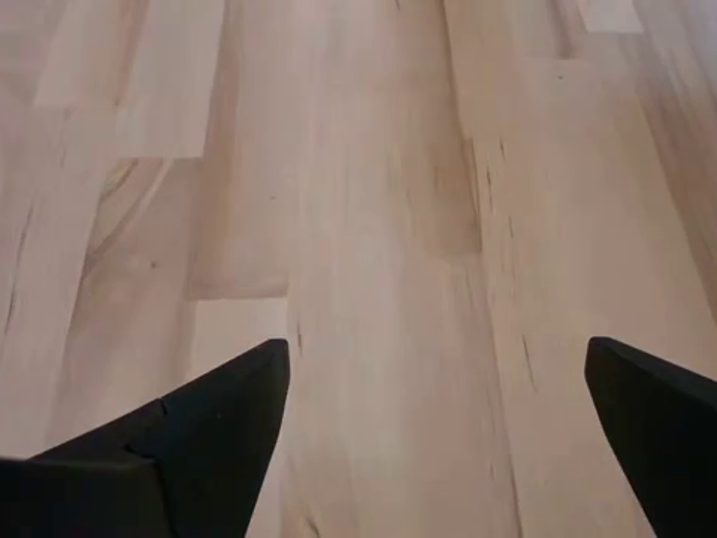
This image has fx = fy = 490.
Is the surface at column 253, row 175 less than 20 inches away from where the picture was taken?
yep
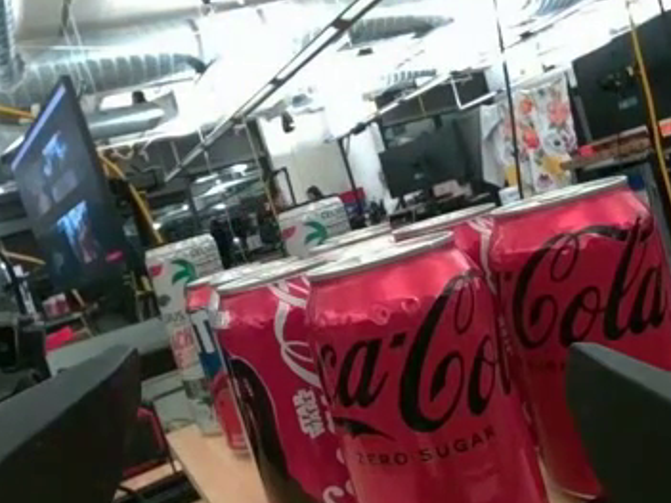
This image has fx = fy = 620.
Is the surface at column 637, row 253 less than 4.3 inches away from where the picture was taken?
nope
